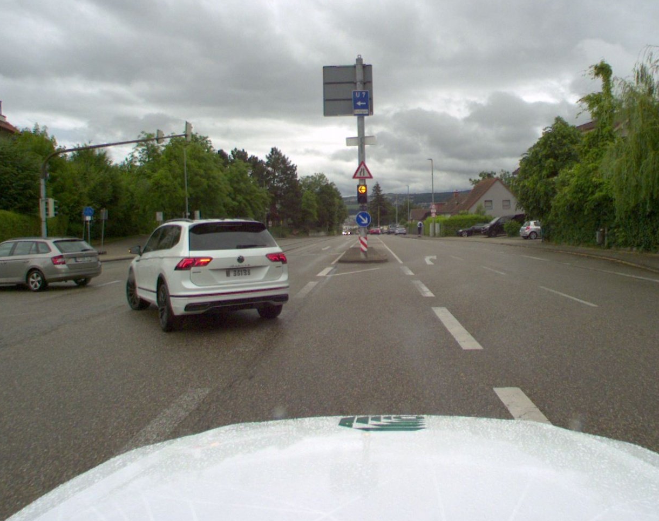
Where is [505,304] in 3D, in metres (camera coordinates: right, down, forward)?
(3.22, 0.76, 9.25)

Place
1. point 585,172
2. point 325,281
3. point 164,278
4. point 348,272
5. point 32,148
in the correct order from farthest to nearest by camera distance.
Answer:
point 32,148 > point 585,172 > point 348,272 > point 325,281 > point 164,278

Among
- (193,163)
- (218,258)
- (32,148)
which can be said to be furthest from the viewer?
(193,163)

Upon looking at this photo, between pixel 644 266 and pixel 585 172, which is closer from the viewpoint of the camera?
pixel 644 266

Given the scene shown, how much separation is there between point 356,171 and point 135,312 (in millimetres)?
12193

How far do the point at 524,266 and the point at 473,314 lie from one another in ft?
30.6

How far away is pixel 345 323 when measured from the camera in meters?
7.81

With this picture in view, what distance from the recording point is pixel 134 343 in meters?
7.24

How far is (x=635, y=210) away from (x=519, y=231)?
23148 mm

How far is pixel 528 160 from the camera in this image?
32312mm

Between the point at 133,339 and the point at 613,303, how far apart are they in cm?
790

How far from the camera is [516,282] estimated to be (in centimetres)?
1259

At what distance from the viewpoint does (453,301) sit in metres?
9.57

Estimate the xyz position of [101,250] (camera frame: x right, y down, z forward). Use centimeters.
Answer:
(-634, -34, 1554)

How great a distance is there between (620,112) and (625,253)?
5850 mm

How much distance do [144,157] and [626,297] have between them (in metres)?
43.7

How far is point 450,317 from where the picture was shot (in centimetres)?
808

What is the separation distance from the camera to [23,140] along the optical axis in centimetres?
4043

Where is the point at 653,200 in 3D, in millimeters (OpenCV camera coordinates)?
(12987, -2335, 19604)

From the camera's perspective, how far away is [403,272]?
15.6m

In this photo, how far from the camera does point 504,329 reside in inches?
285

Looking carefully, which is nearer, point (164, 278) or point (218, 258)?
point (218, 258)

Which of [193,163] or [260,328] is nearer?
[260,328]
